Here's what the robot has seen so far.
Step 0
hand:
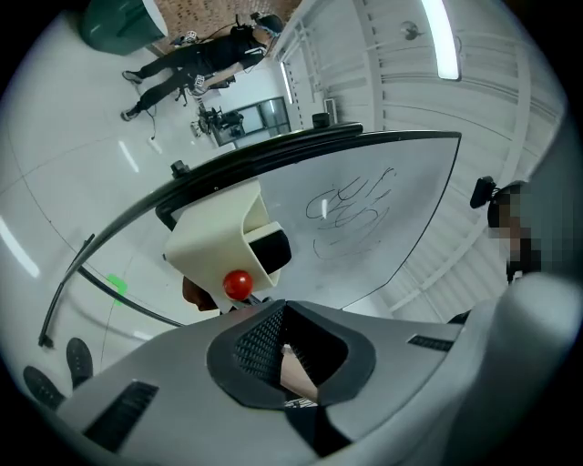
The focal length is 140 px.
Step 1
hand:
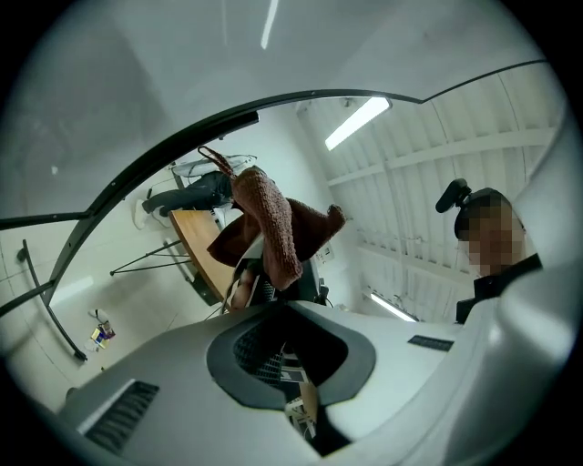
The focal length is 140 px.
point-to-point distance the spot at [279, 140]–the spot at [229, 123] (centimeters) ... 272.6
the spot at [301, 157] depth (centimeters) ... 252.9
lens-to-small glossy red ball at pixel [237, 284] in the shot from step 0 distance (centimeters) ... 11.9
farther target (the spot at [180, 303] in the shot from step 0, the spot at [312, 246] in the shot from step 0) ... spot at [180, 303] in the shot from step 0
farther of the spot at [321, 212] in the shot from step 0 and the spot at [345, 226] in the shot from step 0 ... spot at [345, 226] in the shot from step 0
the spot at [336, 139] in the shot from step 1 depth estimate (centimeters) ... 167.2
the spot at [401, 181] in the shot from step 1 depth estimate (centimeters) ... 143.9
